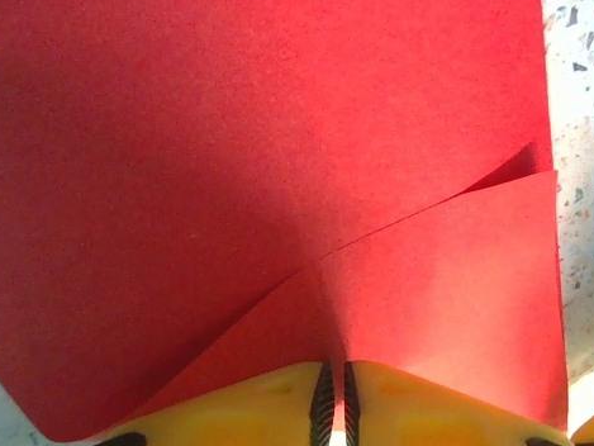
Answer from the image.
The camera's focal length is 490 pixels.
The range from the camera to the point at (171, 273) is 7.5 centimetres.
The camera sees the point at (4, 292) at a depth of 6.7 centimetres.
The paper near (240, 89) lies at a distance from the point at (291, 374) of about 4.6 centimetres.
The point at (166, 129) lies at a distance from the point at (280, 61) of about 1.8 centimetres.
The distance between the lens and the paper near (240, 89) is 6.8 centimetres.
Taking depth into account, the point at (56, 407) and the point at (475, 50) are 8.6 centimetres apart.
